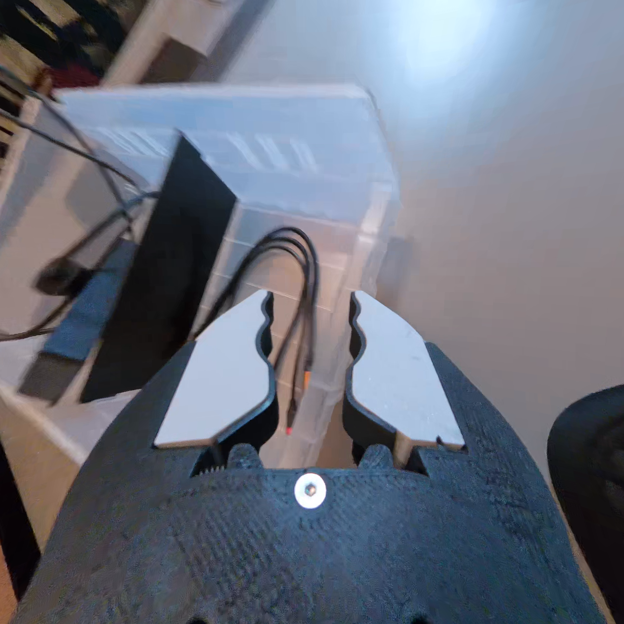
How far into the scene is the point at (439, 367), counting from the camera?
8.3 centimeters
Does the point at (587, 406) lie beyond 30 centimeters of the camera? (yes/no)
no
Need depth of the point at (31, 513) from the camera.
29.4 centimeters
